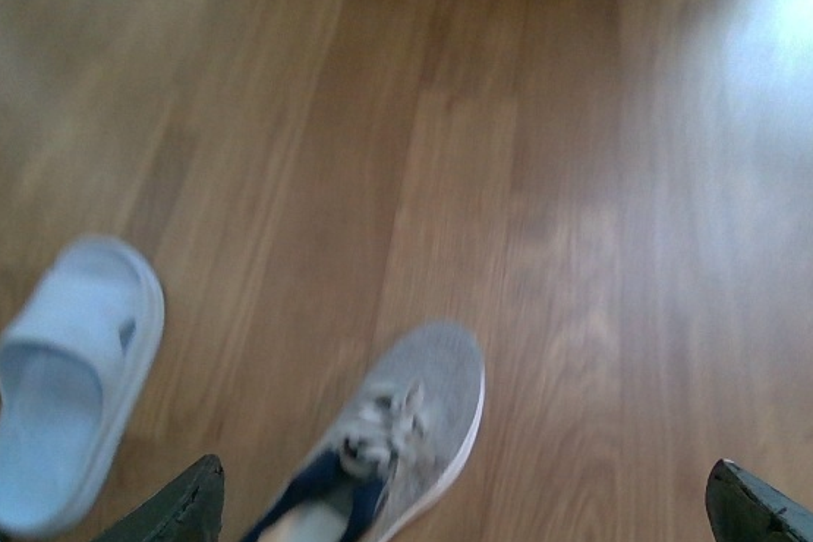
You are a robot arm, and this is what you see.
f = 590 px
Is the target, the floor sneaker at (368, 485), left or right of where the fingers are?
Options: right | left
left
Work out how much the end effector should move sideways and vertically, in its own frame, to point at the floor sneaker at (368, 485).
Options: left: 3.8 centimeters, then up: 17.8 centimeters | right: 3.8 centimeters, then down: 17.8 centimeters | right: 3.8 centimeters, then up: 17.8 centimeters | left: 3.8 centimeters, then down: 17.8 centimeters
left: 3.8 centimeters, then down: 17.8 centimeters
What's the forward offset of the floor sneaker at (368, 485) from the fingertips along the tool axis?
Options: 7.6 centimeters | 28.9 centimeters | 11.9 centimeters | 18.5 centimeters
18.5 centimeters
